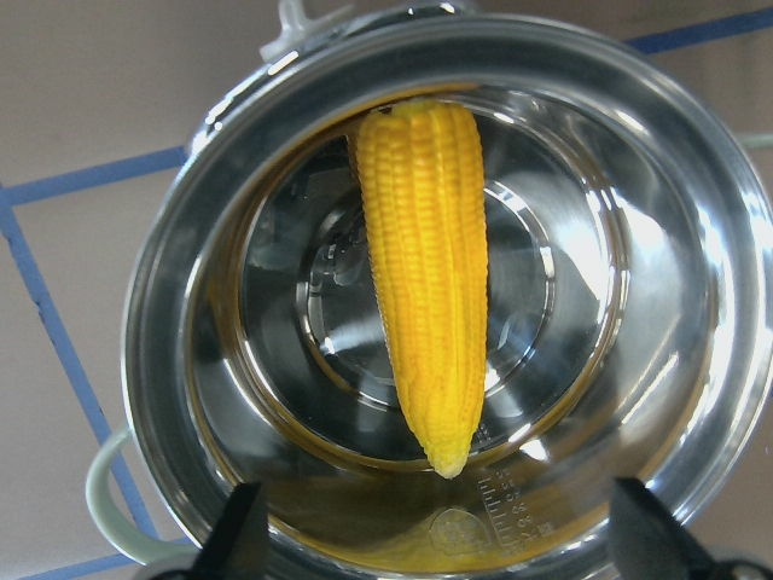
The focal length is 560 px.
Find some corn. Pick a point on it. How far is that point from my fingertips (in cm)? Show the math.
Where the fingertips would meet: pixel (432, 492), depth ≈ 16.0 cm
Corn: pixel (417, 151), depth ≈ 21.2 cm
Ahead = object depth - fingertip depth = 21.2 - 16.0 = 5.2 cm
Right of the fingertips ≈ -0.2 cm
Down from the fingertips ≈ -11.1 cm
Distance = sqrt(ahead^2 + right^2 + down^2) = sqrt(5.2^2 + (-0.2)^2 + (-11.1)^2) = 12.3 cm
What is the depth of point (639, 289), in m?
0.26
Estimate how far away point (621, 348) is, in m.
0.27
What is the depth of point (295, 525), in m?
0.23
